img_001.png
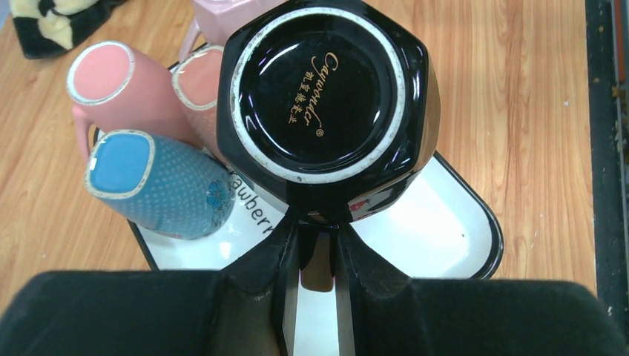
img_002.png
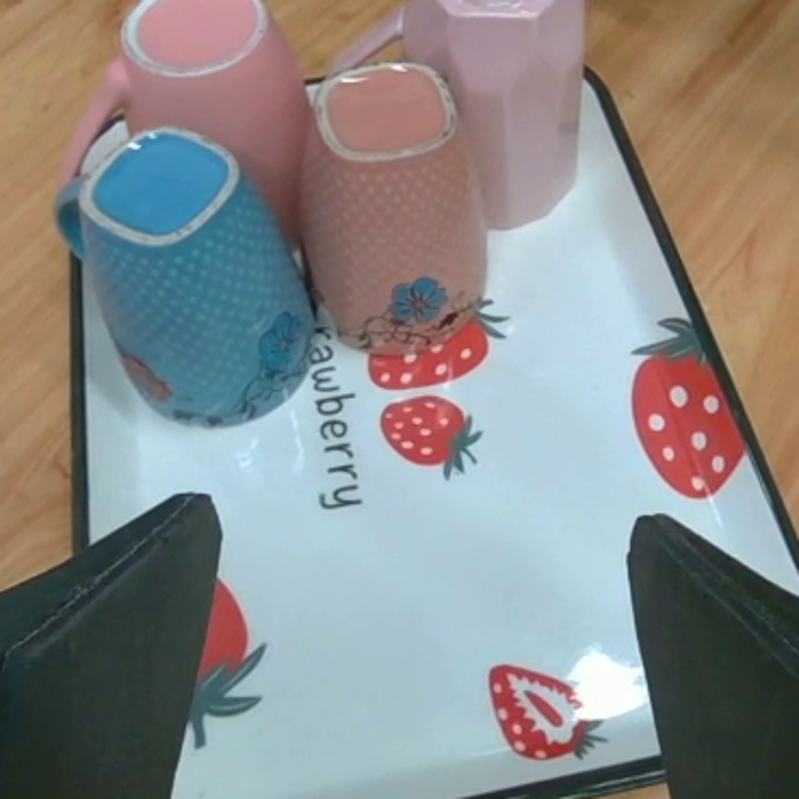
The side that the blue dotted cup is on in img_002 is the left.
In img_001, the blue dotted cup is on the left.
